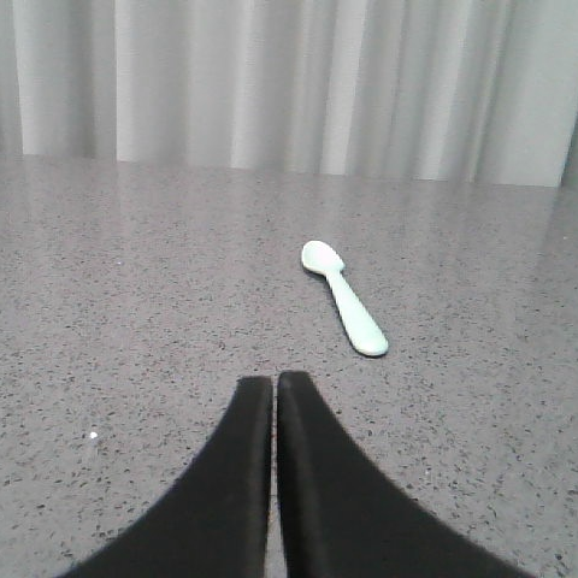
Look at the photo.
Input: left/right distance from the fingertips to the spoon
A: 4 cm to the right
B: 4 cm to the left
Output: A
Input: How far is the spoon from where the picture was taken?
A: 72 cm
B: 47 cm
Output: B
